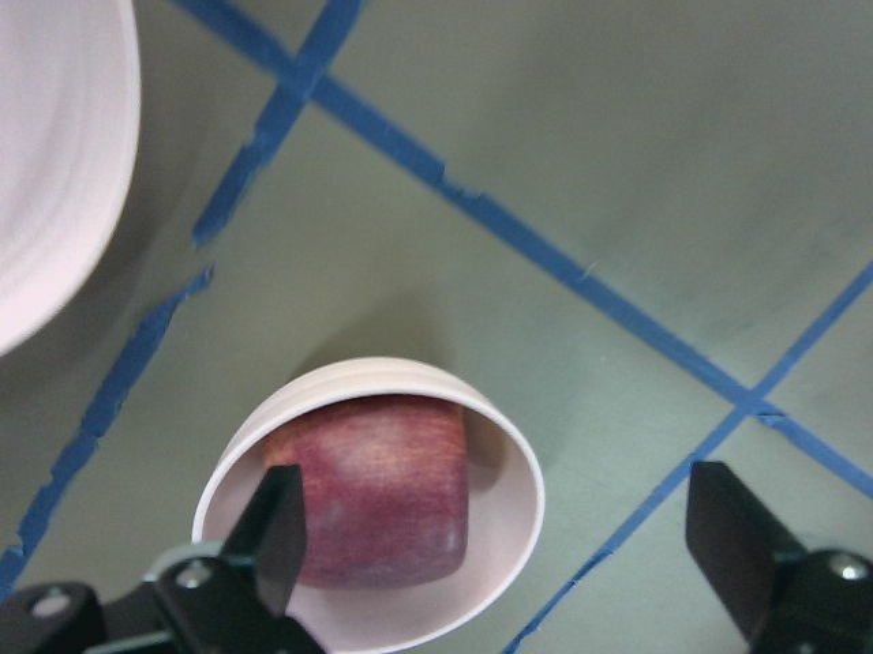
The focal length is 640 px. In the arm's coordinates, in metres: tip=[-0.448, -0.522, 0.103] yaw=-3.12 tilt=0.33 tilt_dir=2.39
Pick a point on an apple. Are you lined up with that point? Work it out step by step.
Apple: at (379, 457)
Spot straight below the gripper: (453, 391)
Offset right in the image ≈ -0.025 m
Offset up in the image ≈ -0.012 m
Image right, in the arm's axes = (cos(yaw), sin(yaw)) = (cos(-3.12), sin(-3.12)) = (-1.000, -0.022)
Image up, in the arm's axes = (-sin(yaw), cos(yaw)) = (0.022, -1.000)
Move = offset right × image right + offset up × image up = -0.025 × (-1.000, -0.022) + (-0.012) × (0.022, -1.000) = (0.025, 0.013) m
New position = tip + move = (-0.448, -0.522) + (0.025, 0.013) = (-0.423, -0.509) m
Distance to move = √(0.025² + 0.013²) = 0.028 m
Lined up (within 0.02 m)? 0.028 ≥ 0.02, so no
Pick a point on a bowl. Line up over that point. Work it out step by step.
Bowl: at (377, 620)
Spot straight below the gripper: (453, 391)
Offset right in the image ≈ -0.030 m
Offset up in the image ≈ -0.109 m
Image right, in the arm's axes = (cos(yaw), sin(yaw)) = (cos(-3.12), sin(-3.12)) = (-1.000, -0.022)
Image up, in the arm's axes = (-sin(yaw), cos(yaw)) = (0.022, -1.000)
Move = offset right × image right + offset up × image up = -0.030 × (-1.000, -0.022) + (-0.109) × (0.022, -1.000) = (0.028, 0.110) m
New position = tip + move = (-0.448, -0.522) + (0.028, 0.110) = (-0.420, -0.412) m
Distance to move = √(0.028² + 0.110²) = 0.114 m
Already lined up (within 0.02 m)? 0.114 ≥ 0.02, so no
